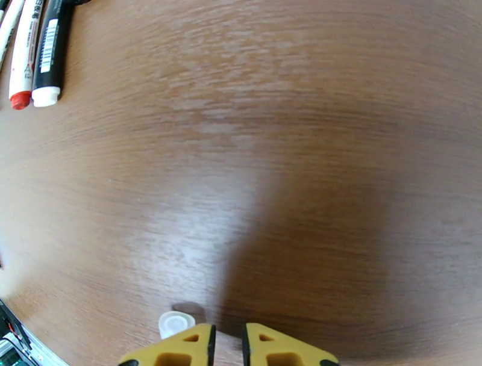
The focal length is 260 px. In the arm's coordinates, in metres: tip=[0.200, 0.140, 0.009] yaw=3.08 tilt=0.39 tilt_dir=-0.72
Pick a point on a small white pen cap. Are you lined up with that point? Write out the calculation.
Small white pen cap: at (176, 324)
Spot straight below the gripper: (242, 325)
Gap right in the picture ≈ -0.029 m
Gap up in the picture ≈ -0.005 m
Picture right, in the arm's axes = (cos(yaw), sin(yaw)) = (cos(3.08), sin(3.08)) = (-0.998, 0.062)
Picture up, in the arm's axes = (-sin(yaw), cos(yaw)) = (-0.062, -0.998)
Move = gap right · picture right + gap up · picture up = -0.029 · (-0.998, 0.062) + (-0.005) · (-0.062, -0.998) = (0.029, 0.003) m
Target = tip + move = (0.200, 0.140) + (0.029, 0.003) = (0.229, 0.143) m
Length of the move = √(0.029² + 0.003²) = 0.029 m
Lined up (within 0.02 m)? 0.029 ≥ 0.02, so no
